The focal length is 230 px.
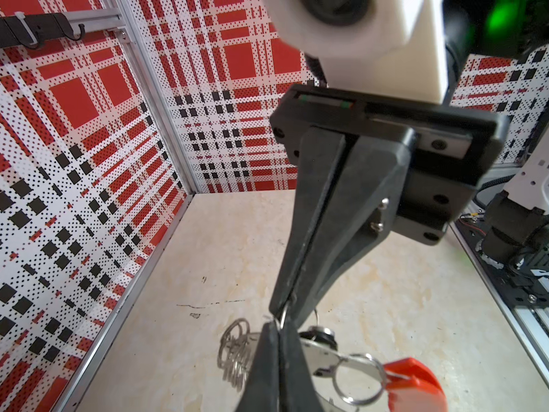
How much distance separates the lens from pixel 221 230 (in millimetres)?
630

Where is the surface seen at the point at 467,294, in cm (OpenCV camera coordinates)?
(35.4, 15.2, 41.8)

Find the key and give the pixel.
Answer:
(318,353)

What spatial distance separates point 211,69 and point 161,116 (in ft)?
0.65

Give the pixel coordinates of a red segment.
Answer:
(411, 387)

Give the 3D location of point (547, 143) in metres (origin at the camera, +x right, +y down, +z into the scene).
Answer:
(0.372, -0.080, 0.306)

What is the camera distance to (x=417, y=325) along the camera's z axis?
39.4 centimetres

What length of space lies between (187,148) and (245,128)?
0.21 m

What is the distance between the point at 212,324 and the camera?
0.45 meters

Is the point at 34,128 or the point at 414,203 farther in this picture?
the point at 34,128

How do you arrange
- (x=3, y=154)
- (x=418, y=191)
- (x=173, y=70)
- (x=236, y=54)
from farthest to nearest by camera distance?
(x=173, y=70), (x=236, y=54), (x=3, y=154), (x=418, y=191)

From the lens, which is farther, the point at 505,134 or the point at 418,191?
the point at 418,191

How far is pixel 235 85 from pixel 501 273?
0.69 meters

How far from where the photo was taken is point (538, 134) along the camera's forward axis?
1.972 feet

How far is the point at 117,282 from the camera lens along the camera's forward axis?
21.75 inches

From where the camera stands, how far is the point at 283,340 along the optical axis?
80mm

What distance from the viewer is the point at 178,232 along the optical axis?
64.8 cm

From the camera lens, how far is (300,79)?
58.4 centimetres

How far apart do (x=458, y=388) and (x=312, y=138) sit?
1.406 ft
